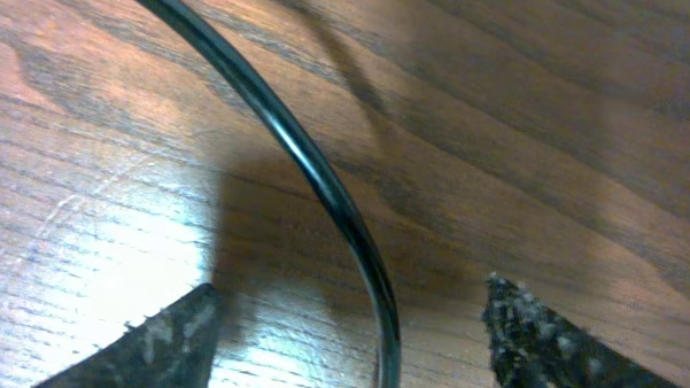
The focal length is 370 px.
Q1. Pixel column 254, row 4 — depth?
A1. 91 mm

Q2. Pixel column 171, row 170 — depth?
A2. 94 mm

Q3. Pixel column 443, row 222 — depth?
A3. 101 mm

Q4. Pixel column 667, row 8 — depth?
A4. 100 mm

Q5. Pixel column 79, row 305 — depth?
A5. 96 mm

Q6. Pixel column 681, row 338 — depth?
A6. 111 mm

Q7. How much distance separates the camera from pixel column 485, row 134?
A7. 99 mm

